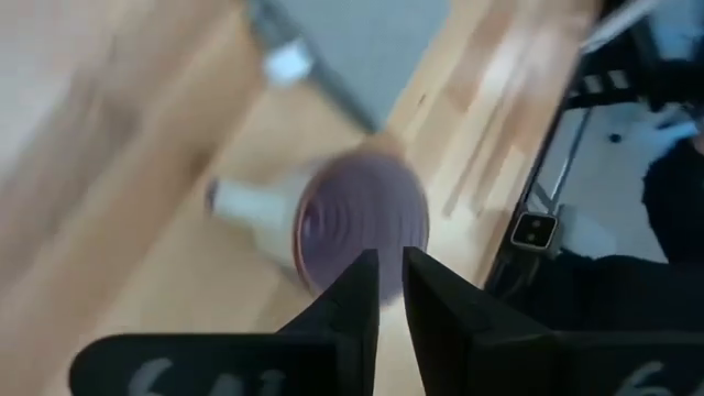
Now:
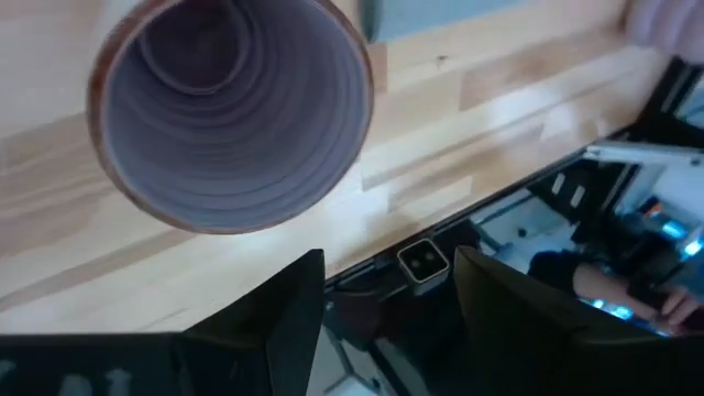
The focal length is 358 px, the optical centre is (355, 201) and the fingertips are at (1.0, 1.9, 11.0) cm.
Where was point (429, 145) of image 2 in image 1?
[465, 152]
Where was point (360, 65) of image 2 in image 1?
[390, 158]
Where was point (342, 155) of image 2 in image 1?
[419, 206]
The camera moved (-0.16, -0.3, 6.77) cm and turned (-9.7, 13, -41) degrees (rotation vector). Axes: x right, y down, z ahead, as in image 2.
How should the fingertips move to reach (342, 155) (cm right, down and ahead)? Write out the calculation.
Match in image 1: (419, 206)
Lens distortion: small
Corrected for the turn = (419, 206) rotated by (9.7, -13, 41) degrees = (346, 163)
Disparity in y = 163 - 155 = 8 px, too small to triangulate
Depth by eye: about 13.9 cm
Right of the camera = (x - centre x) * depth / focal length = (342 - 355) * 13.9 / 358 = -0.5 cm
Down from the camera = (y - centre y) * depth / focal length = (155 - 201) * 13.9 / 358 = -1.8 cm
Offset = (right, down, depth) - fingertips = (-0.5, -1.8, 13.9) - (1.0, 1.9, 11.0) = (-1.5, -3.7, 2.9) cm
Between the fingers? no
